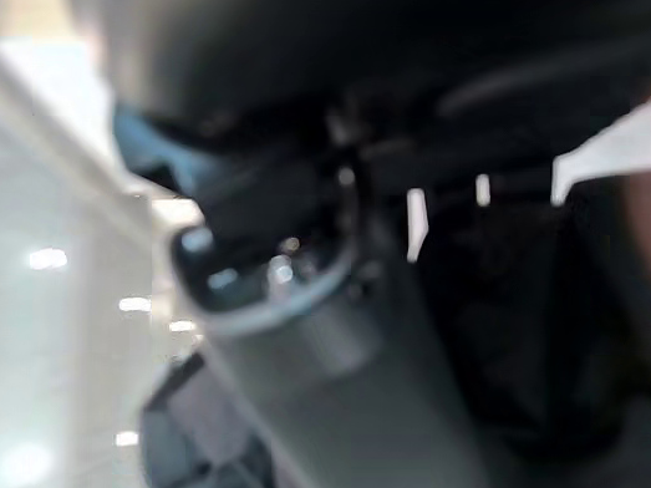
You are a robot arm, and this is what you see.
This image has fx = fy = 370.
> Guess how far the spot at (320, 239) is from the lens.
Approximately 0.073 m
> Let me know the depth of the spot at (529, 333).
Approximately 0.089 m
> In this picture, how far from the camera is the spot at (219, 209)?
Approximately 0.068 m
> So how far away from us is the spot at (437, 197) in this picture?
Approximately 0.108 m
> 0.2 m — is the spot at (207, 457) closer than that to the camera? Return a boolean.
True
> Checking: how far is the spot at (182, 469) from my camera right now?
Approximately 0.105 m
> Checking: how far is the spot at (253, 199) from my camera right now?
Approximately 0.067 m
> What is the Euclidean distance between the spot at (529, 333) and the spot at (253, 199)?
Approximately 0.073 m
